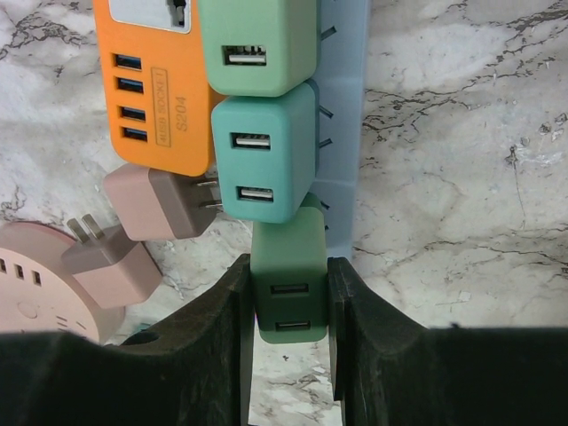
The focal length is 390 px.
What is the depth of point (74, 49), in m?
0.191
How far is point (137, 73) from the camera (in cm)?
15.8
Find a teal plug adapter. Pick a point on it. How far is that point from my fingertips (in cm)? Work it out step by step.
Where the fingertips would meet: pixel (294, 263), depth ~ 14.9 cm
Teal plug adapter: pixel (266, 128), depth ~ 11.3 cm
Forward = object depth - fingertip depth = 11.3 - 14.9 = -3.6 cm
Right of the fingertips ~ -0.7 cm
Down from the fingertips ~ -4.4 cm
Total distance = sqrt(forward**2 + right**2 + down**2) = sqrt((-3.6)**2 + (-0.7)**2 + (-4.4)**2) = 5.7 cm
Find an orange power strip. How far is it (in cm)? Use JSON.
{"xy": [161, 98], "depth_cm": 16.1}
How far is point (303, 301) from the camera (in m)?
0.130
